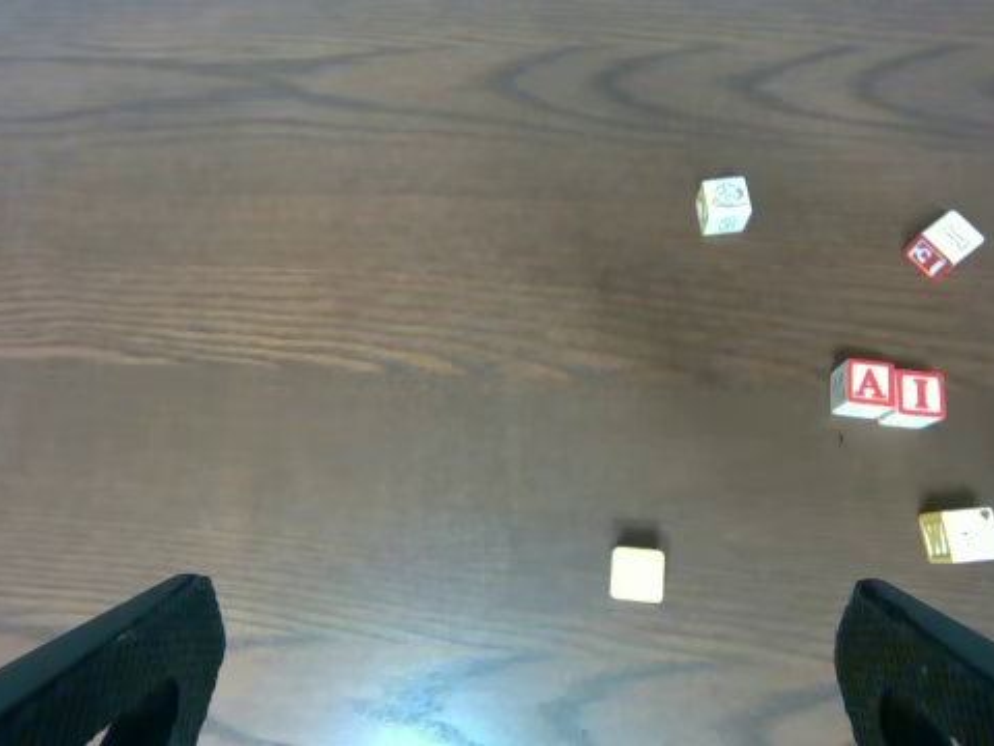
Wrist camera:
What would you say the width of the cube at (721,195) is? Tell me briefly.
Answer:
The cube at (721,195) measures 0.035 m across.
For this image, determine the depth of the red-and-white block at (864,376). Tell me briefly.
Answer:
The red-and-white block at (864,376) sits 0.425 m from the camera.
